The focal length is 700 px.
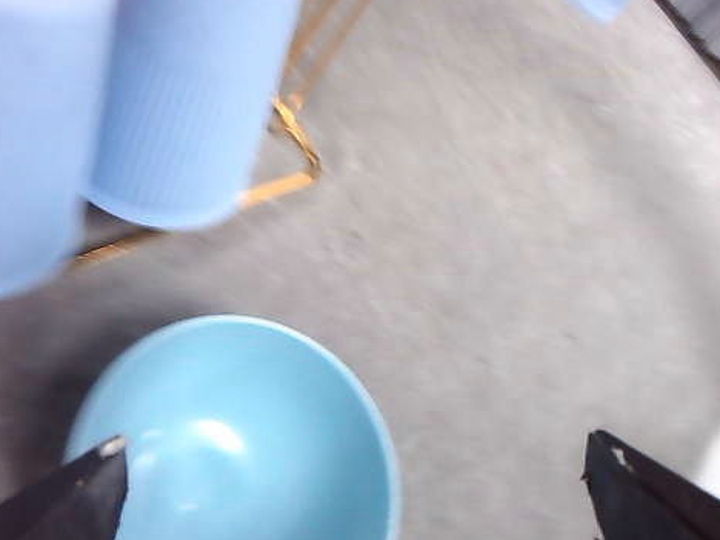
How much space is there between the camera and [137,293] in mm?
319

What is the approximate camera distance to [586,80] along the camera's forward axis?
0.667m

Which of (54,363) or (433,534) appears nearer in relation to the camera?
(54,363)

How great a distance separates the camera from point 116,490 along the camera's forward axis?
11.7cm

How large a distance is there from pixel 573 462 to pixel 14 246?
0.322m

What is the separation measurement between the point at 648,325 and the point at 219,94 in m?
0.393

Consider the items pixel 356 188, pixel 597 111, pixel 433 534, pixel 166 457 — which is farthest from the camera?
pixel 597 111

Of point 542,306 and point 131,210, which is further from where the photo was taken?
point 542,306

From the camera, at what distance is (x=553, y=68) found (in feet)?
2.112

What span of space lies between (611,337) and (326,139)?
24.1 centimetres

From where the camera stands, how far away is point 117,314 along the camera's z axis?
30.9cm

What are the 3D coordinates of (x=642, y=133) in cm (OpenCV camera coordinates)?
(26.9, -13.1, 67.5)

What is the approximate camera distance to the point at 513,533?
0.361m

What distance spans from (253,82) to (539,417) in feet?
0.870

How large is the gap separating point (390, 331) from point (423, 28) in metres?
0.290

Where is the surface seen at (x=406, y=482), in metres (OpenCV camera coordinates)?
(0.023, 0.105, 0.343)

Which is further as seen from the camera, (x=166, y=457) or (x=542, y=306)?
(x=542, y=306)

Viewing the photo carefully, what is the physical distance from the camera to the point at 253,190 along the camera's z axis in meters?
0.386

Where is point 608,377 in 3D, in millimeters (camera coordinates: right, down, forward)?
(166, 72, 466)

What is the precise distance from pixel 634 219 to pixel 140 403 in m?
0.460

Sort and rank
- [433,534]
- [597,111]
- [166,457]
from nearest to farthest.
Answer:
[166,457], [433,534], [597,111]

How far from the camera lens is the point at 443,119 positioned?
0.516 m

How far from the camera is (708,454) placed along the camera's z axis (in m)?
0.482
